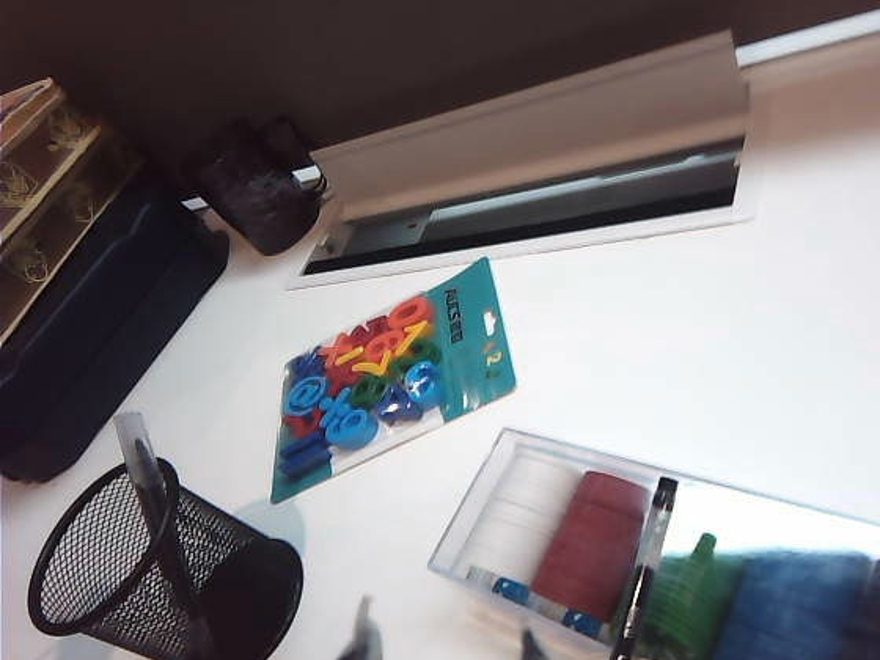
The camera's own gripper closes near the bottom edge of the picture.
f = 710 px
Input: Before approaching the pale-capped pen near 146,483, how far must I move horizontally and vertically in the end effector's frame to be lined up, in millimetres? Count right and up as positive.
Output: [-173, -151]
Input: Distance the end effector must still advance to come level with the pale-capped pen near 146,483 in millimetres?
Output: 202
